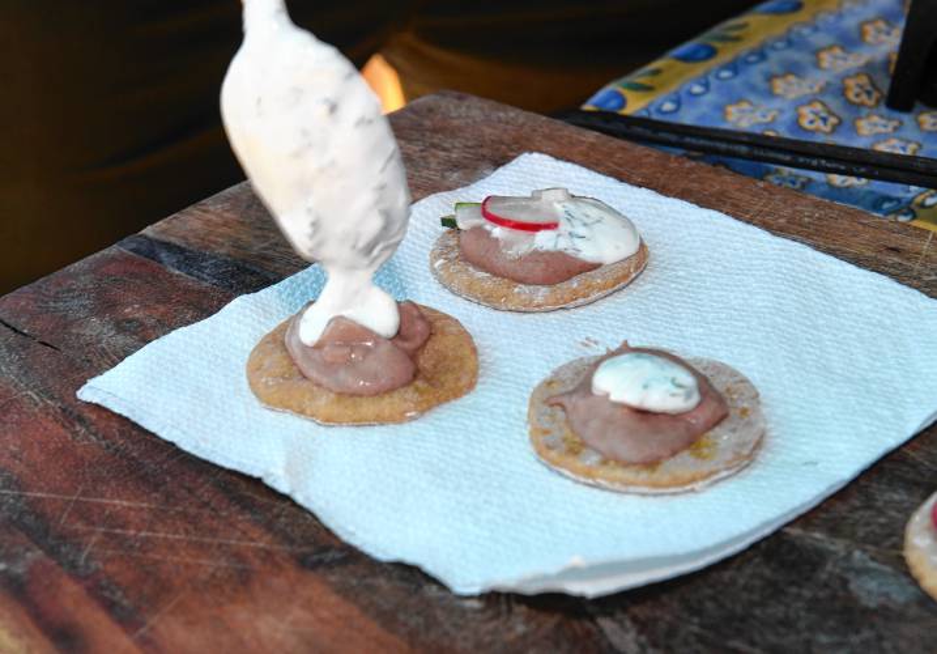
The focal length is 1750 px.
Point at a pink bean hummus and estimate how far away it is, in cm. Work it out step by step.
Position in the image: (638, 424)
Opposite edges: (548, 403), (727, 415)
Size in the image = √((727 − 548)² + (415 − 403)²) = 179 px
Real size ≈ 4.7 cm
Depth = focal length × real size ÷ size in the image = 1750 × 4.7 ÷ 179 = 45.9 cm
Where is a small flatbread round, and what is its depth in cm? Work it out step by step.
Position in the image: (383, 408)
Opposite edges: (252, 390), (477, 369)
Size in the image = √((477 − 252)² + (390 − 369)²) = 226 px
Real size ≈ 6.3 cm
Depth = focal length × real size ÷ size in the image = 1750 × 6.3 ÷ 226 = 48.8 cm
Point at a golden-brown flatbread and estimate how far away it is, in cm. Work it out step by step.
Position in the image: (655, 475)
Opposite edges: (532, 438), (762, 436)
Size in the image = √((762 − 532)² + (438 − 436)²) = 230 px
Real size ≈ 6.0 cm
Depth = focal length × real size ÷ size in the image = 1750 × 6.0 ÷ 230 = 45.7 cm
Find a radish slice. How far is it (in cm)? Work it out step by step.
Position in the image: (516, 213)
Opposite edges: (481, 206), (558, 223)
Size in the image = √((558 − 481)² + (223 − 206)²) = 79 px
Real size ≈ 2.5 cm
Depth = focal length × real size ÷ size in the image = 1750 × 2.5 ÷ 79 = 55.4 cm
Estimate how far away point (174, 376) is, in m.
0.500
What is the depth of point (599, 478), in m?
0.453
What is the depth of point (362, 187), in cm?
46.8
